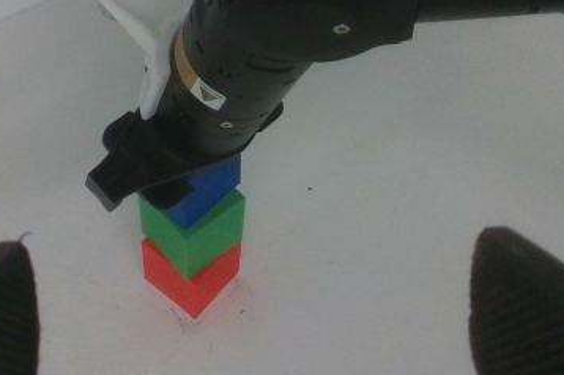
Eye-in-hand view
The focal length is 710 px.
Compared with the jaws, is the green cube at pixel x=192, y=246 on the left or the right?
Looks like left.
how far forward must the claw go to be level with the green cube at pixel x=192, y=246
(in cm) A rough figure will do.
I'd say 28 cm.
